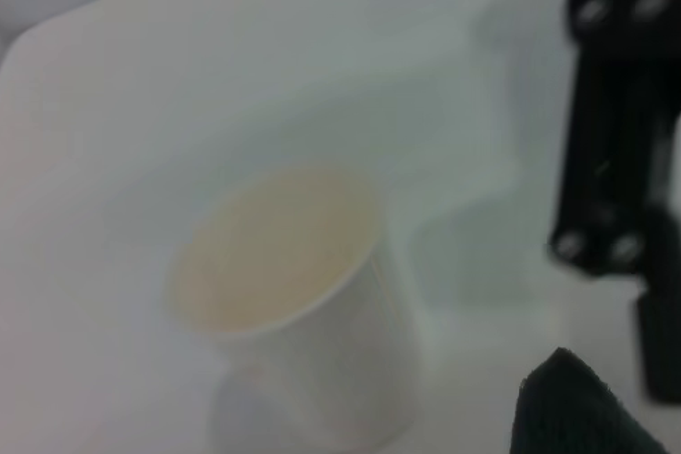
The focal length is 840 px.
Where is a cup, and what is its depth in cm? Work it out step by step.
Location: (284, 277)
Endpoints: (224, 202), (417, 386)
Span in the image = sqrt((417 - 224)**2 + (386 - 202)**2) = 267 px
True span ~ 9.2 cm
Distance from the camera = focal length * true span / span in the image = 840 * 9.2 / 267 = 28.9 cm
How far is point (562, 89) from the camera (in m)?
0.388
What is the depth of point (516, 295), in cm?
31.5
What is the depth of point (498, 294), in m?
0.319
